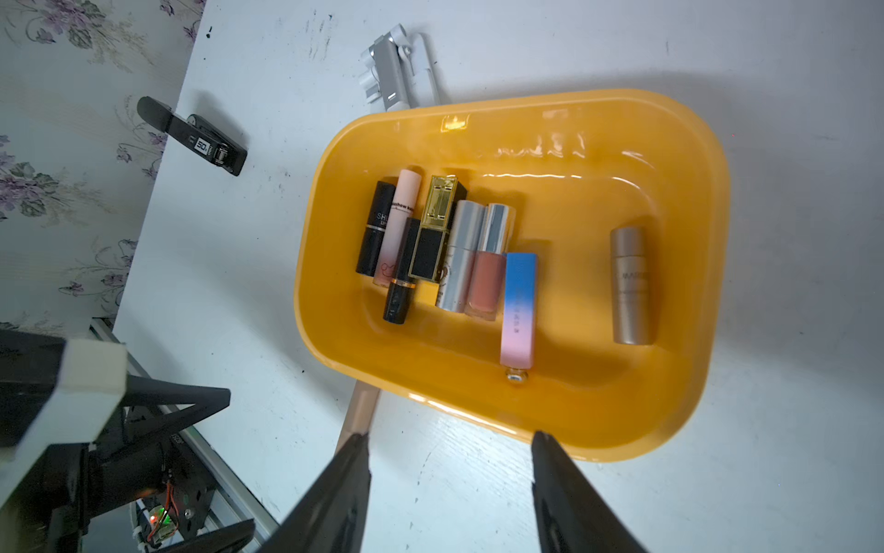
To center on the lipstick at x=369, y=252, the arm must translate left.
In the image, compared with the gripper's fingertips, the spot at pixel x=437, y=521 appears lower.
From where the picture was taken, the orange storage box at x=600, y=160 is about 7.6 in away.
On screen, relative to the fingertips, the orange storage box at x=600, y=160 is higher.
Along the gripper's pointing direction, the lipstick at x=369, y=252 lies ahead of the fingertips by 6.9 in.
